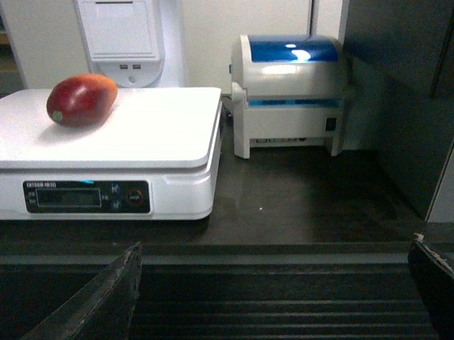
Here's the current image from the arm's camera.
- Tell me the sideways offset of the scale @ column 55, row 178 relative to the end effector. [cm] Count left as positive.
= 19.9
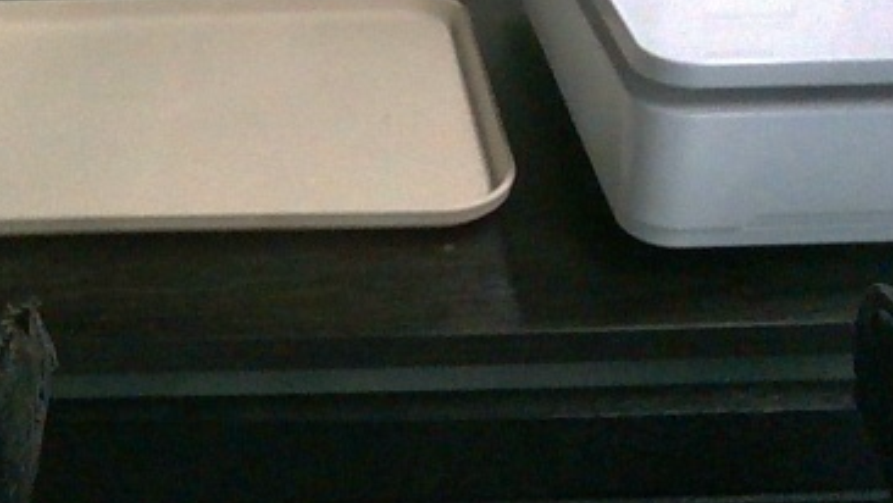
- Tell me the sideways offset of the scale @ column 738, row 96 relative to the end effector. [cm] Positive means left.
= -12.0
